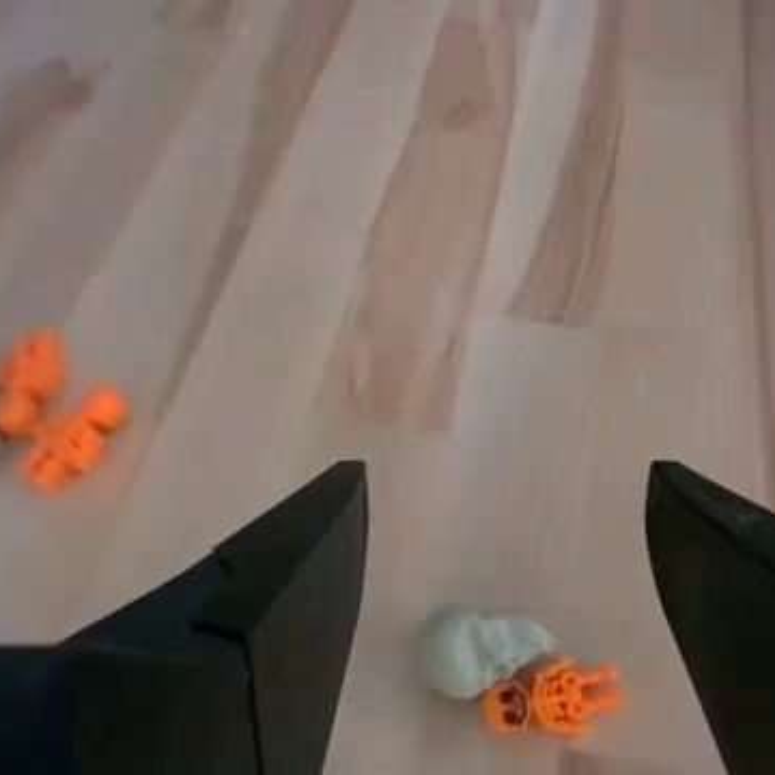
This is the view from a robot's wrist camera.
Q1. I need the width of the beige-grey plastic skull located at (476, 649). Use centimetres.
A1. Maybe 2 centimetres.

